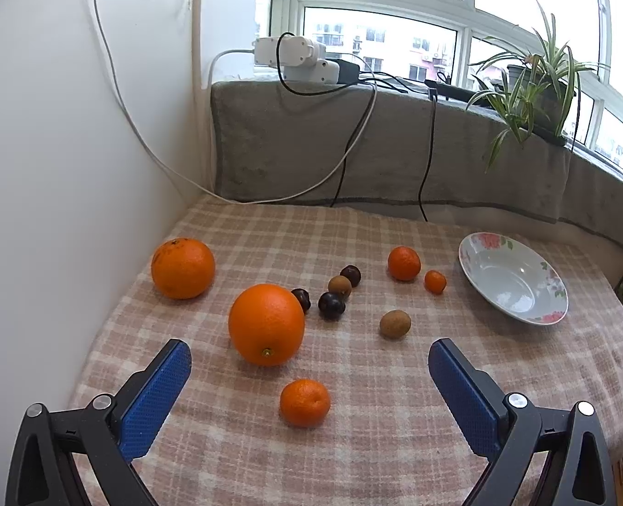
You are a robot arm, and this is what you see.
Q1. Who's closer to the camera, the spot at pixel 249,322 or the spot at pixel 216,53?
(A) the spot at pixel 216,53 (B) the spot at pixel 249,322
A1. (B) the spot at pixel 249,322

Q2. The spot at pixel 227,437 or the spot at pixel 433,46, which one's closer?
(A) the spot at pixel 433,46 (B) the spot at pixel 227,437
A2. (B) the spot at pixel 227,437

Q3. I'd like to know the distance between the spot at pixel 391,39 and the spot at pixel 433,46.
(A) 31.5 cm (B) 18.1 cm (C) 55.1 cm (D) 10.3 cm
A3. (B) 18.1 cm

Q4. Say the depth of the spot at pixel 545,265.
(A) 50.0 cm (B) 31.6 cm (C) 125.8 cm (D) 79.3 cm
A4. (B) 31.6 cm

